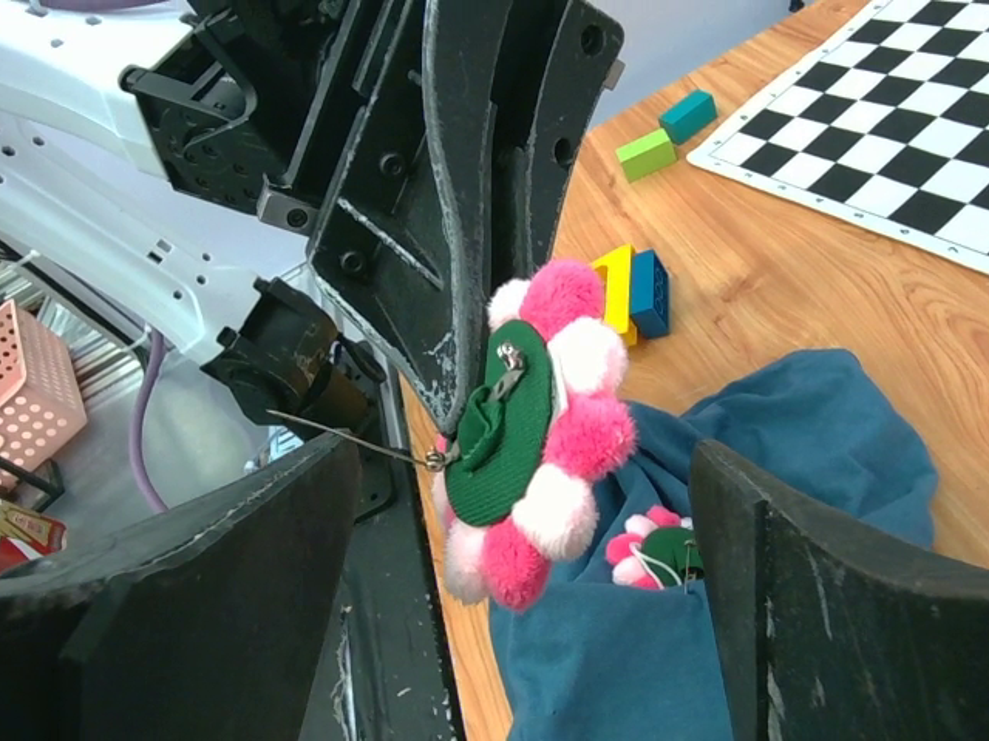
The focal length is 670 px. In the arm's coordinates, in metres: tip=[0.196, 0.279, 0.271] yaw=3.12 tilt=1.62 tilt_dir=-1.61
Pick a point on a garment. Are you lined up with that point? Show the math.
Garment: pixel (606, 656)
Going straight down, the gripper lands at: (521, 446)
Offset right in the image ≈ -0.022 m, after correcting for the viewing angle (in raw pixels, the point is right of the landing spot)
Offset up in the image ≈ -0.004 m
Image right, in the arm's axes = (cos(yaw), sin(yaw)) = (cos(3.12), sin(3.12)) = (-1.000, 0.022)
Image up, in the arm's axes = (-sin(yaw), cos(yaw)) = (-0.022, -1.000)
Move = offset right × image right + offset up × image up = -0.022 × (-1.000, 0.022) + (-0.004) × (-0.022, -1.000) = (0.022, 0.004) m
Target = tip + move = (0.196, 0.279) + (0.022, 0.004) = (0.218, 0.283) m
Length of the move = √(0.022² + 0.004²) = 0.022 m
Lined up (within 0.02 m)? 0.022 ≥ 0.02, so no
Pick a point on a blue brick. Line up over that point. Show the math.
Blue brick: pixel (648, 300)
Going straight down, the gripper lands at: (521, 446)
Offset right in the image ≈ -0.005 m, after correcting for the viewing angle (in raw pixels, the point is right of the landing spot)
Offset up in the image ≈ 0.275 m
Image right, in the arm's axes = (cos(yaw), sin(yaw)) = (cos(3.12), sin(3.12)) = (-1.000, 0.022)
Image up, in the arm's axes = (-sin(yaw), cos(yaw)) = (-0.022, -1.000)
Move = offset right × image right + offset up × image up = -0.005 × (-1.000, 0.022) + 0.275 × (-0.022, -1.000) = (-0.001, -0.275) m
Target = tip + move = (0.196, 0.279) + (-0.001, -0.275) = (0.195, 0.004) m
Length of the move = √((-0.001)² + (-0.275)²) = 0.275 m
Lined up before moving (within 0.02 m)? 0.275 ≥ 0.02, so no
